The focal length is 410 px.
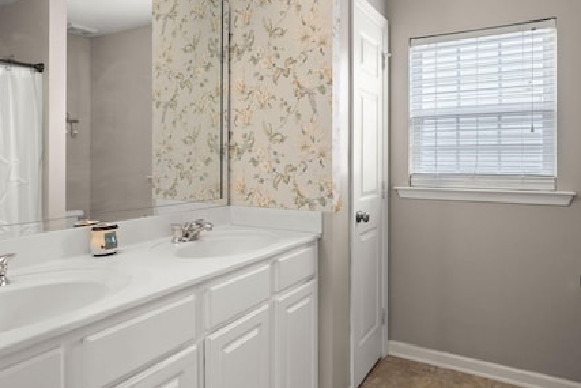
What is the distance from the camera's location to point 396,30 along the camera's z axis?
2.50 m

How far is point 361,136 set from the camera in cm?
218

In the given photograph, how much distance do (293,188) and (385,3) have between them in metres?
1.43

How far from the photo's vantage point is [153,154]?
6.30ft

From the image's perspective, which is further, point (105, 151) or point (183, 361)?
point (105, 151)

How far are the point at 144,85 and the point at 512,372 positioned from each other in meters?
2.47

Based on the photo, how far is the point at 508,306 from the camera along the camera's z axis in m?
2.29

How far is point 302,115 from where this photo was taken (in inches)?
76.7

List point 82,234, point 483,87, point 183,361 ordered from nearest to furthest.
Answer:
point 183,361 < point 82,234 < point 483,87

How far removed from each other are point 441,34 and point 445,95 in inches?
14.5

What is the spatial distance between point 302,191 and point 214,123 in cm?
61

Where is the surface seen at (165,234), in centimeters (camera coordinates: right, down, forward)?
(-58, 19, 193)

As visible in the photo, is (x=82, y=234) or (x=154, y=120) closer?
(x=82, y=234)

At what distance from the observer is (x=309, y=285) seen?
1.90 metres

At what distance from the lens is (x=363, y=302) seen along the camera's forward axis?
231 cm

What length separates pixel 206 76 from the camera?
2.10m

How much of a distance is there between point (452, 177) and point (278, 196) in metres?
1.10

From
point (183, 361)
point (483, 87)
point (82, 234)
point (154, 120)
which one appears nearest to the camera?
point (183, 361)

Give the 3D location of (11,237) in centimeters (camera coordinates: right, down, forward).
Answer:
(-90, 14, 138)

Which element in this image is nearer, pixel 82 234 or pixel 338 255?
pixel 82 234

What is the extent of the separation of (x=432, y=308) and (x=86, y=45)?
7.52ft

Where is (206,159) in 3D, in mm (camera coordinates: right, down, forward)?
(-431, -179, 2117)

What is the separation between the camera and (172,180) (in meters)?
2.00
